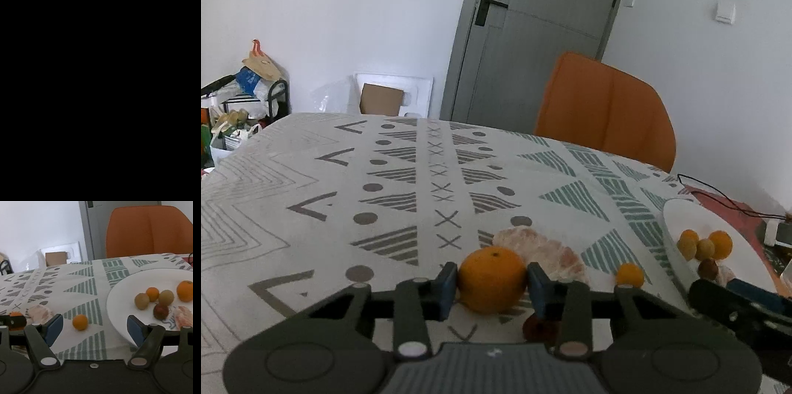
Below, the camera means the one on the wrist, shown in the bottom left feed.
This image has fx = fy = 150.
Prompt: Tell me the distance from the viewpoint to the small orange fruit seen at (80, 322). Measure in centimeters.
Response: About 22.7 cm.

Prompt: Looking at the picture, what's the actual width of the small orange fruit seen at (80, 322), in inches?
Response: About 1.0 in.

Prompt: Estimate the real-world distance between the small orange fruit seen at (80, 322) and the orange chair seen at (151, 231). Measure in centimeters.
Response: About 64.2 cm.

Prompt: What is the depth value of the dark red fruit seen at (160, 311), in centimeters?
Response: About 20.8 cm.

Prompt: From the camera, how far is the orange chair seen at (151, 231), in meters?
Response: About 0.700 m.

